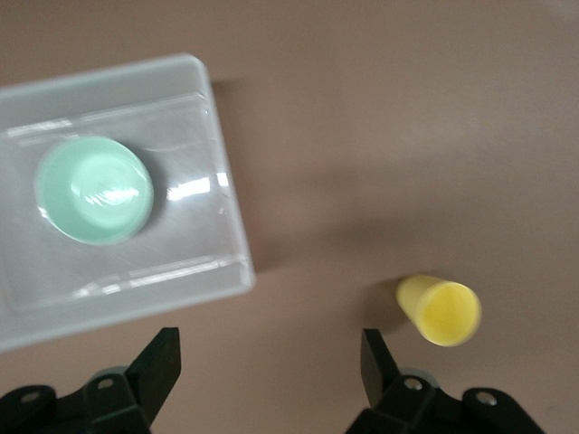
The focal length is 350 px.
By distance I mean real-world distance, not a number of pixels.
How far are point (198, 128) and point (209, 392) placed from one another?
0.350 metres

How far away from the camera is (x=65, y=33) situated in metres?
0.412

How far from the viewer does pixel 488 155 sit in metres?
0.483

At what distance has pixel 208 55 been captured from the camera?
43.1 centimetres

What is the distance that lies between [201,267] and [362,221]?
0.221 metres

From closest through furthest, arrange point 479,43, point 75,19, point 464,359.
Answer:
point 75,19 → point 479,43 → point 464,359

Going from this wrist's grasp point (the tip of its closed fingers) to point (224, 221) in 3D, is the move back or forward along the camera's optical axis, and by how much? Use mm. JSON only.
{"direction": "forward", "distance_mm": 288}

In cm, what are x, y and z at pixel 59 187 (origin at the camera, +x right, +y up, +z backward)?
(-28.1, 4.0, -41.9)

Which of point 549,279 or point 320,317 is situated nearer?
point 320,317

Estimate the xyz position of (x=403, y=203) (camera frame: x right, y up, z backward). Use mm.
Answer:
(151, 23, -477)

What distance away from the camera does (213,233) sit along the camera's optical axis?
453mm

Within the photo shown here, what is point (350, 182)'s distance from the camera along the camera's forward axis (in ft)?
1.527

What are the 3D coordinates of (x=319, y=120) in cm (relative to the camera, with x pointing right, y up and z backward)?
(3.5, 13.0, -45.3)

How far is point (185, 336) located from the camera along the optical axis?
461mm

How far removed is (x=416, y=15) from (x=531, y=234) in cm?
34.5

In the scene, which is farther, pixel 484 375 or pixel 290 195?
pixel 484 375

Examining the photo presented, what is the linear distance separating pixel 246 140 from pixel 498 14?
0.378m

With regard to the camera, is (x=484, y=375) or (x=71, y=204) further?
(x=484, y=375)

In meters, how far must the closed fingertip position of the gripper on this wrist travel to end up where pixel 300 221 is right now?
0.306

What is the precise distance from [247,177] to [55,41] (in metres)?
0.276

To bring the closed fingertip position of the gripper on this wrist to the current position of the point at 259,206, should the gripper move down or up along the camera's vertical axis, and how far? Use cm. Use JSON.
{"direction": "up", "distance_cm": 8.1}

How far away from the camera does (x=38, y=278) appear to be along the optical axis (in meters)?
0.435

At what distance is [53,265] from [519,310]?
2.114 ft

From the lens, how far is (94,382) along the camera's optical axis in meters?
0.108

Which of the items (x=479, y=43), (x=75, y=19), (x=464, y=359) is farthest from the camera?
(x=464, y=359)

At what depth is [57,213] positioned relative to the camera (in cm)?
40.9

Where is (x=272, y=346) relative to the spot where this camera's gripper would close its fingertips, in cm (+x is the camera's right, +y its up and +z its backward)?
(-1.6, -10.9, -31.1)
